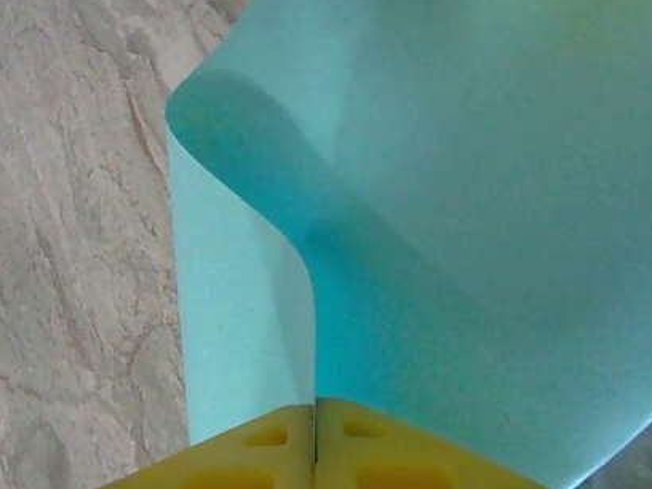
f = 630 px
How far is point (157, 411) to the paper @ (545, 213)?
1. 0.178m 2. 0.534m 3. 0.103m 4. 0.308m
3
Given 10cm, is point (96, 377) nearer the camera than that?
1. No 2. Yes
1
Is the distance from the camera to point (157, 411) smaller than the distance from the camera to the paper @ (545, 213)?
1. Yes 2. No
2
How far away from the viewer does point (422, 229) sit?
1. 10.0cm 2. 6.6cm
1
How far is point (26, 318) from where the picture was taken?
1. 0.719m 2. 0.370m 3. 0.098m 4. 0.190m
4
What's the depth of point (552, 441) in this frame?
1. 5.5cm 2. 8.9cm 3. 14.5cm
2
